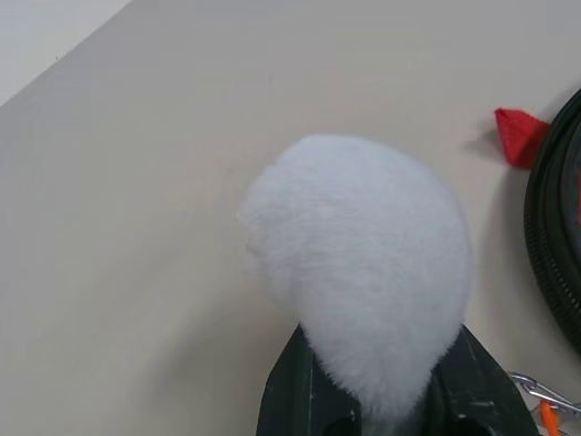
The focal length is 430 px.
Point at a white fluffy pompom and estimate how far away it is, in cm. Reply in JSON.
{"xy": [359, 244], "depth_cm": 6.6}
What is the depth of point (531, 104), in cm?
18.7
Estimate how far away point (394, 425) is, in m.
0.066
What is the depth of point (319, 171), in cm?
7.4
